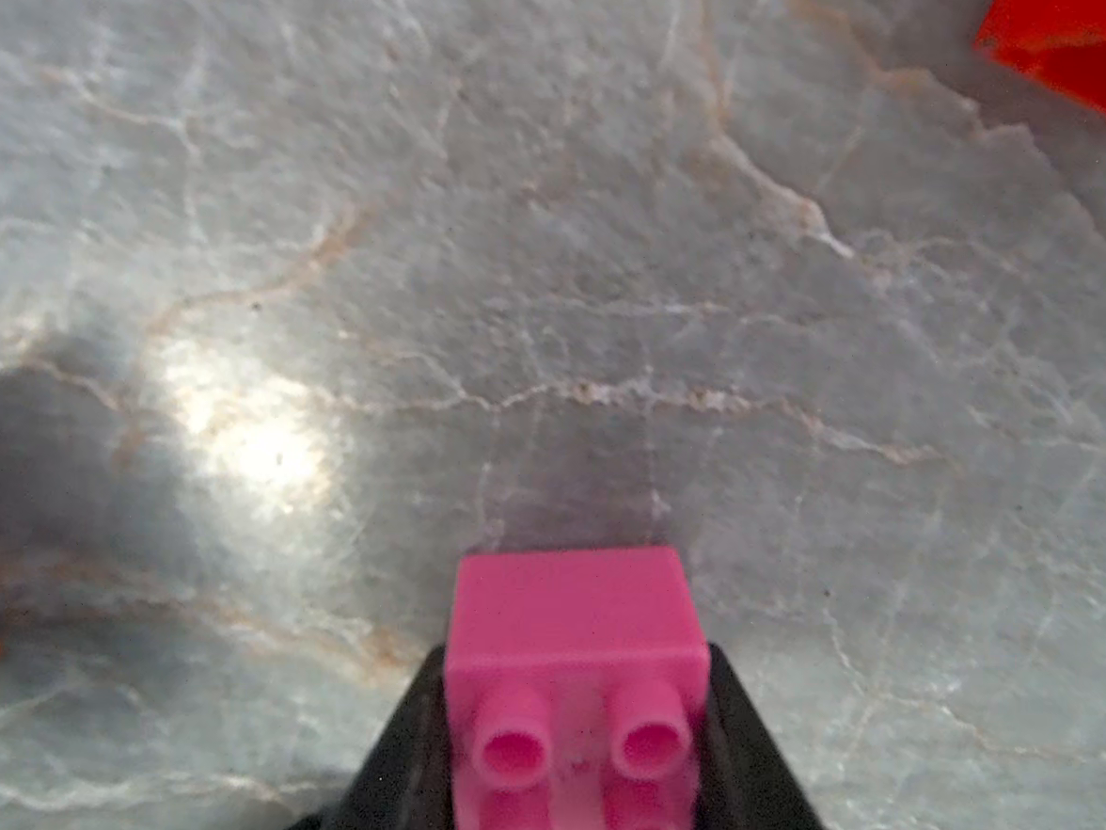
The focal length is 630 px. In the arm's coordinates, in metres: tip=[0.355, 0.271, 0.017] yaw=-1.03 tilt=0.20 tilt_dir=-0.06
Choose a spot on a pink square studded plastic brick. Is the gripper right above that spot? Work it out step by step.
Pink square studded plastic brick: pixel (576, 667)
Going straight down, the gripper lands at: (570, 689)
Gap right in the image ≈ -0.001 m
Gap up in the image ≈ 0.017 m
Image right, in the arm's axes = (cos(yaw), sin(yaw)) = (cos(-1.03), sin(-1.03)) = (0.515, -0.857)
Image up, in the arm's axes = (-sin(yaw), cos(yaw)) = (0.857, 0.515)
Move = gap right × image right + gap up × image up = -0.001 × (0.515, -0.857) + 0.017 × (0.857, 0.515) = (0.014, 0.010) m
Target = tip + move = (0.355, 0.271) + (0.014, 0.010) = (0.369, 0.281) m
Length of the move = √(0.014² + 0.010²) = 0.017 m
Lined up (within 0.02 m)? 0.017 < 0.02, so yes
